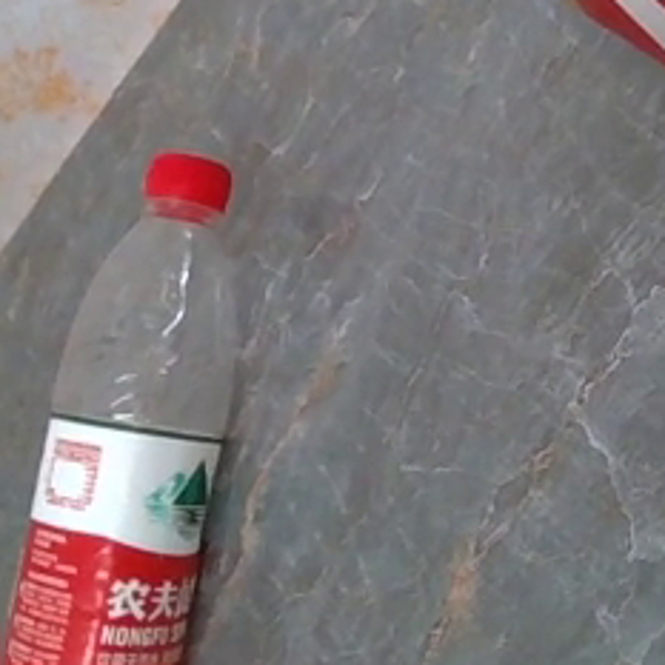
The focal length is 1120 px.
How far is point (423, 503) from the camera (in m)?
0.328
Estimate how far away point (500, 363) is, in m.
0.319
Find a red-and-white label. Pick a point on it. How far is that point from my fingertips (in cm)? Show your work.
Where the fingertips would meet: pixel (466, 644), depth ≈ 9.3 cm
Red-and-white label: pixel (112, 560), depth ≈ 36.7 cm
Ahead = object depth − fingertip depth = 36.7 − 9.3 = 27.4 cm
Right of the fingertips ≈ -11.6 cm
Down from the fingertips ≈ 7.6 cm
Straight-line distance = √(ahead² + right² + down²) = √(27.4² + (-11.6)² + 7.6²) = 30.7 cm
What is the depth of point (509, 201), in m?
0.333
